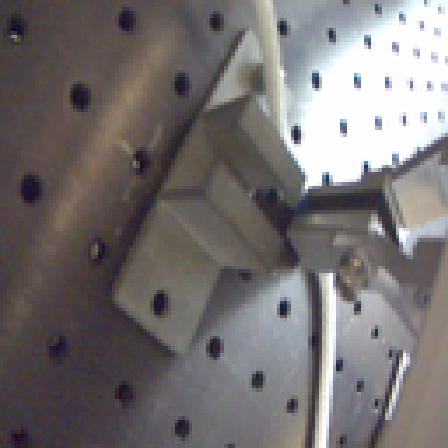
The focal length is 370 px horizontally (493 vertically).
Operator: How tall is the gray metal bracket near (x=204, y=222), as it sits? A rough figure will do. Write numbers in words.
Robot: Three centimetres
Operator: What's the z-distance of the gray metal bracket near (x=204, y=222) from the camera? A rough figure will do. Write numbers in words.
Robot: Ten centimetres
